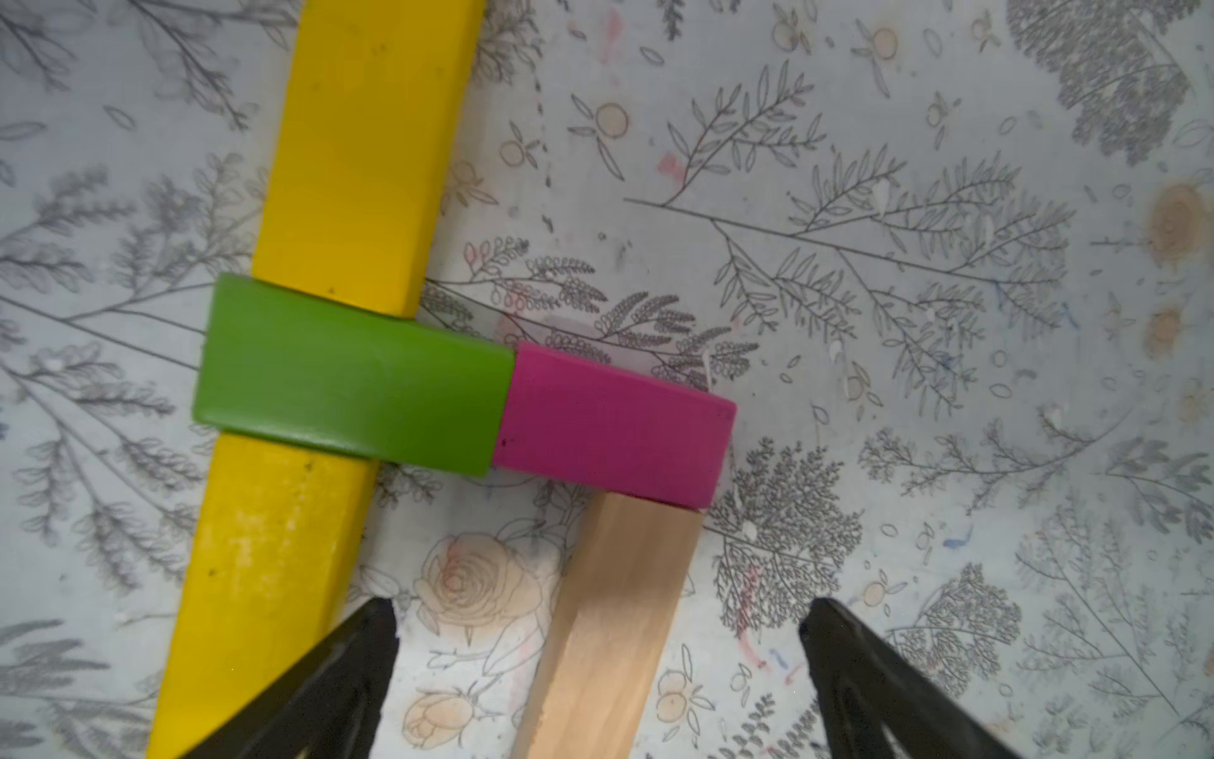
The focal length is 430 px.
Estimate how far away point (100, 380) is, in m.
0.09
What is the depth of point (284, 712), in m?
0.06
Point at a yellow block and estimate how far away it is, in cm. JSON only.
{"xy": [381, 67], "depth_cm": 8.6}
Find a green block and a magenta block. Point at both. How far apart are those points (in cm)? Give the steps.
Green block: pixel (326, 375), depth: about 9.1 cm
Magenta block: pixel (617, 431), depth: about 10.9 cm
Difference across the image: about 6.4 cm
Depth difference = 10.9 - 9.1 = 1.8 cm
Distance = sqrt(difference across the image^2 + depth difference^2) = sqrt(6.4^2 + 1.8^2) = 6.6 cm
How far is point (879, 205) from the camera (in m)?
0.13
